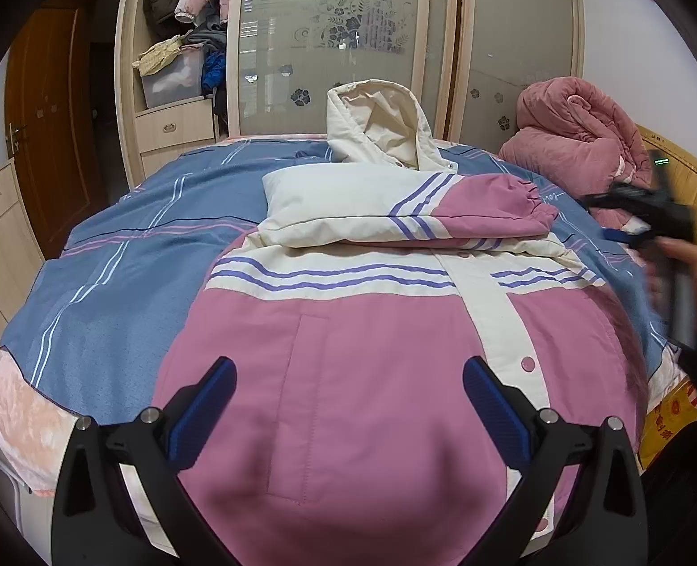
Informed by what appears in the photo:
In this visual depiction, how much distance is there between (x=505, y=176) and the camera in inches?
15.55

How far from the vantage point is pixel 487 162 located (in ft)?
2.807

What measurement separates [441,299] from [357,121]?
51.0 cm

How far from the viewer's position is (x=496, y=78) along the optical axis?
904 millimetres

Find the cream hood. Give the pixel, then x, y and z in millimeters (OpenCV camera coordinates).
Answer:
[380,124], at (76, -378, 579)

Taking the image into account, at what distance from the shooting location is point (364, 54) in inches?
32.95

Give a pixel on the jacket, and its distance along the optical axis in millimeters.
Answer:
(357, 352), 191 millimeters

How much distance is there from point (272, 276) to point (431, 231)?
178 millimetres

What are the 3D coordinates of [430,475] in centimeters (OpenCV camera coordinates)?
(5.3, 12.5, 14.0)

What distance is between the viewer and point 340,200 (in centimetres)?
30.0

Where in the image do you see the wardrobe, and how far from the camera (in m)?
(331, 53), 0.821 m

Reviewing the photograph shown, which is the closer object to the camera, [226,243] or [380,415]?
[380,415]

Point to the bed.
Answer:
(107, 272)

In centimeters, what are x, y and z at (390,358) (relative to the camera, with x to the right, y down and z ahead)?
(3.0, 5.4, 19.0)

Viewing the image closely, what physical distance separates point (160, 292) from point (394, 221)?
25.8 centimetres

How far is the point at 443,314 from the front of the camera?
0.760 ft

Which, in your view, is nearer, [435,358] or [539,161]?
[435,358]

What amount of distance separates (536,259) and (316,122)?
3.379ft

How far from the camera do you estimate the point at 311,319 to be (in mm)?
211

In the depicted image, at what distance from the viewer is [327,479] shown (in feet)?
0.446

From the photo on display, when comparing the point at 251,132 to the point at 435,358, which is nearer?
the point at 435,358
